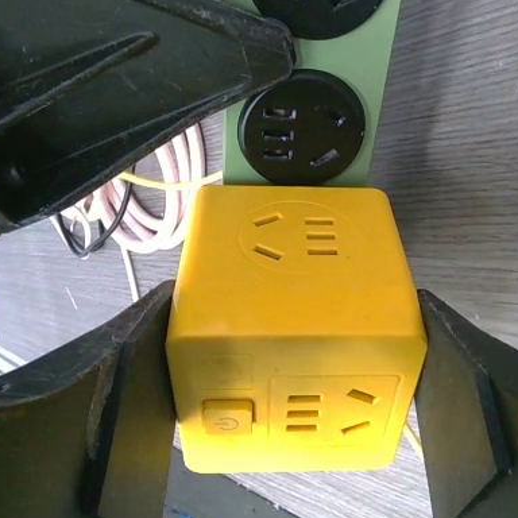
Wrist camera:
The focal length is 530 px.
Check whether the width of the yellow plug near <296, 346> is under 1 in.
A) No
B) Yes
A
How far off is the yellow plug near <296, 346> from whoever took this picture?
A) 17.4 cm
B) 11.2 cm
B
